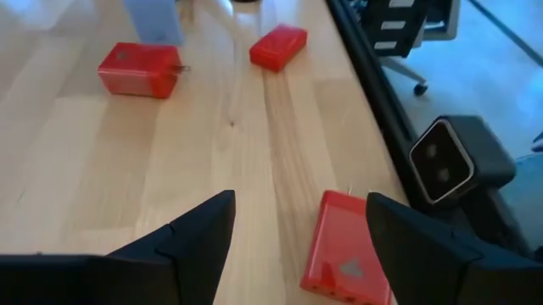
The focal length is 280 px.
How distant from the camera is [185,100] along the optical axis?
0.250 m

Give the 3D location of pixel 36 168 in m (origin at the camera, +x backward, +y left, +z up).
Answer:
(-0.204, 0.178, -0.010)

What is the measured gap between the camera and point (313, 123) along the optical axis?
23.9cm

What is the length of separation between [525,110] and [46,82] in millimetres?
1899

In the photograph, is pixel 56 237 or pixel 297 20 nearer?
pixel 56 237

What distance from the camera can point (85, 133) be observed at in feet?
0.736

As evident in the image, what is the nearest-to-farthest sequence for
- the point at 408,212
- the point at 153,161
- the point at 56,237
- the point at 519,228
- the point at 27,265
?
1. the point at 27,265
2. the point at 408,212
3. the point at 519,228
4. the point at 56,237
5. the point at 153,161

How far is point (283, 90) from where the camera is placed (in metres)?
0.263

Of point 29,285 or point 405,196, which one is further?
point 405,196

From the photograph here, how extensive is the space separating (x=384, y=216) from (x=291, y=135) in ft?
0.477

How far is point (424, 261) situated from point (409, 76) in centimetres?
154.0

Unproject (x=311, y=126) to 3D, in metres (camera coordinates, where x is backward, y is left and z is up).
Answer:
(-0.236, -0.032, 0.025)

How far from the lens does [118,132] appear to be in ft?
0.742

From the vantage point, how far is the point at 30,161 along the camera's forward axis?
0.679ft

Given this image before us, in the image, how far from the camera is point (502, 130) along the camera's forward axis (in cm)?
131.1

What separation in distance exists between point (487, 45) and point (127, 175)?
226.7 centimetres

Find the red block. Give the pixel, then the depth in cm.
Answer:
(347, 259), 14.5 cm

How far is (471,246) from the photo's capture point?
63 millimetres
